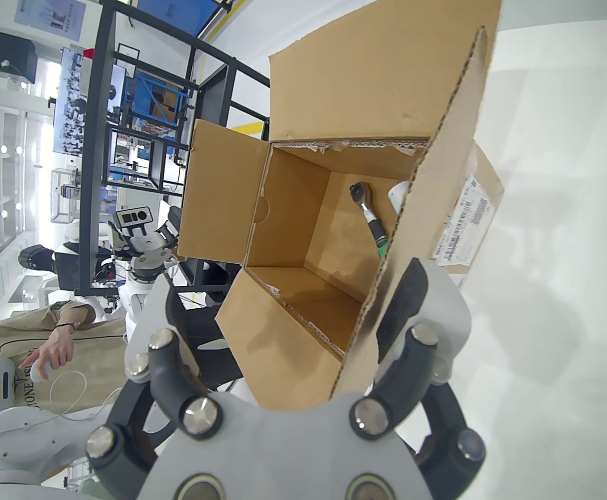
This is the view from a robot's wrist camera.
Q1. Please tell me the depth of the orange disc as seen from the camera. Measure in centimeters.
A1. orange disc not visible

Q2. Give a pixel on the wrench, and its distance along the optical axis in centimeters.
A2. x=369, y=216, 38.7 cm

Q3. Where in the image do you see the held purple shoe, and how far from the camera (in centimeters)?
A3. not found

